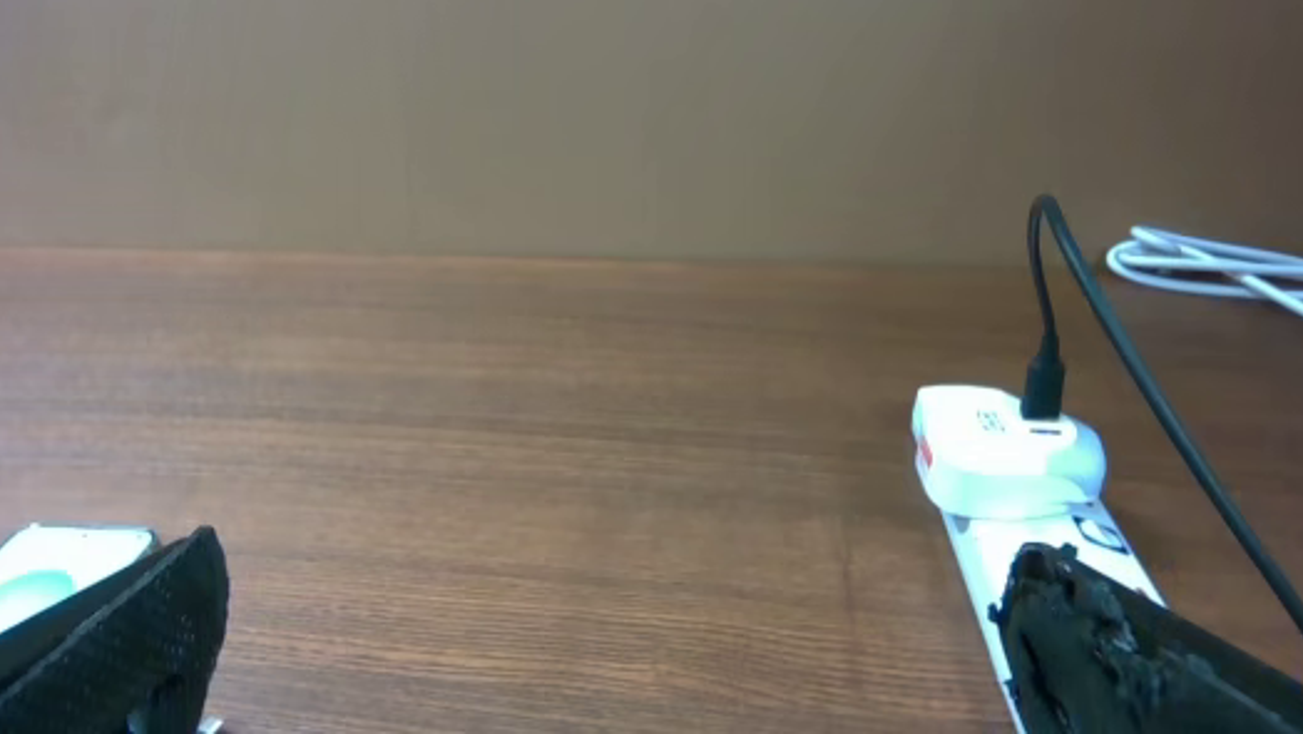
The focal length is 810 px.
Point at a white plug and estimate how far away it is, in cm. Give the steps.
Pixel: (1008, 469)
Endpoints: (918, 452), (1102, 452)
Span in pixels = 1102 − 918 = 184 px
Physical span ≈ 7.3 cm
Distance = focal length × physical span / span in pixels = 810 × 7.3 / 184 = 32.1 cm
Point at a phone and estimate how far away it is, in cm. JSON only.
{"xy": [53, 561], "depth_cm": 34.4}
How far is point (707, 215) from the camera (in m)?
0.63
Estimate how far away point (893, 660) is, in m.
0.30
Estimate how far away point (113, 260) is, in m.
0.66
